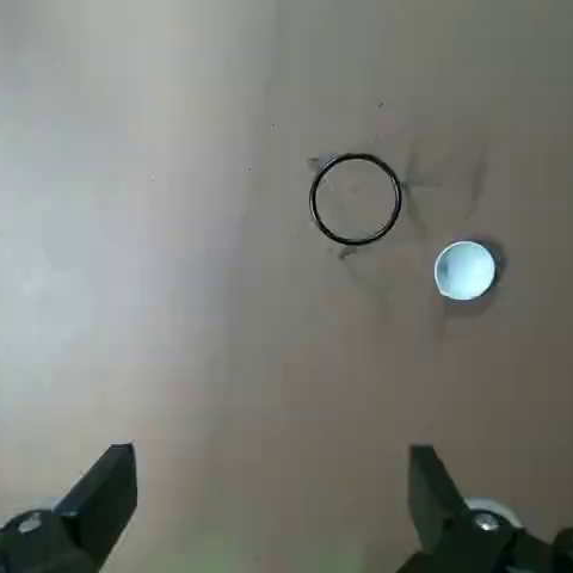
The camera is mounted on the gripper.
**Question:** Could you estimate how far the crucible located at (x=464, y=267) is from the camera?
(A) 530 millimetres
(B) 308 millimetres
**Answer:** A

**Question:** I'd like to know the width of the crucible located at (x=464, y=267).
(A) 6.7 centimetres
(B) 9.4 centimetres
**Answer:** A

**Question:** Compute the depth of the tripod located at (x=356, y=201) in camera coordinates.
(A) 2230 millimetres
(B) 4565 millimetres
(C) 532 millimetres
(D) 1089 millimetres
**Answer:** C

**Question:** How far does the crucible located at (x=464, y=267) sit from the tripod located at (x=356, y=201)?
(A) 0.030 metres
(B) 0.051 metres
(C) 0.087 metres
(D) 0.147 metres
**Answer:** D

